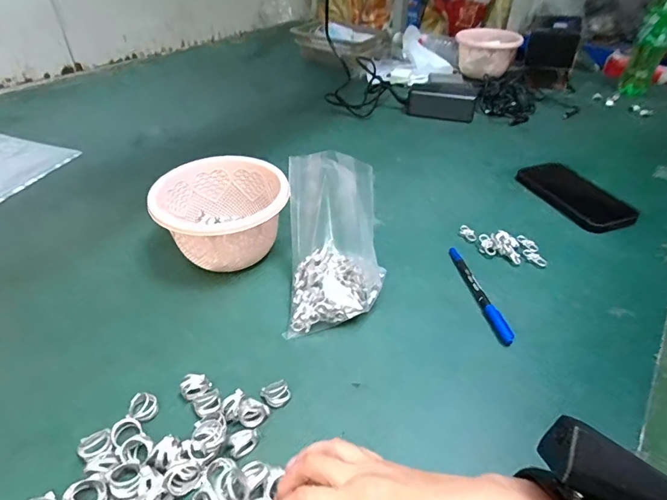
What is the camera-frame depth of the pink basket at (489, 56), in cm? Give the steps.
Edges: (455, 40), (523, 40)
Physical span across the line of sight ≈ 16.0 cm
Apparent span = 523 − 455 = 68 px
Focal length ≈ 420 px
Depth = focal length × physical span ÷ apparent span = 420 × 16.0 ÷ 68 = 98.8 cm
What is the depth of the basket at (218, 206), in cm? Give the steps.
Edges: (146, 198), (289, 198)
Physical span across the line of sight ≈ 16.9 cm
Apparent span = 289 − 146 = 143 px
Depth = focal length × physical span ÷ apparent span = 420 × 16.9 ÷ 143 = 49.6 cm
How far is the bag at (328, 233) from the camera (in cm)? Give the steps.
Edges: (333, 150), (328, 328)
Physical span across the line of sight ≈ 18.1 cm
Apparent span = √((333 − 328)² + (328 − 150)²) = 178 px
Depth = focal length × physical span ÷ apparent span = 420 × 18.1 ÷ 178 = 42.7 cm
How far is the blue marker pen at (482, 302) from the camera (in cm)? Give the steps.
Edges: (452, 247), (510, 344)
Physical span across the line of sight ≈ 12.5 cm
Apparent span = √((510 − 452)² + (344 − 247)²) = 113 px
Depth = focal length × physical span ÷ apparent span = 420 × 12.5 ÷ 113 = 46.5 cm
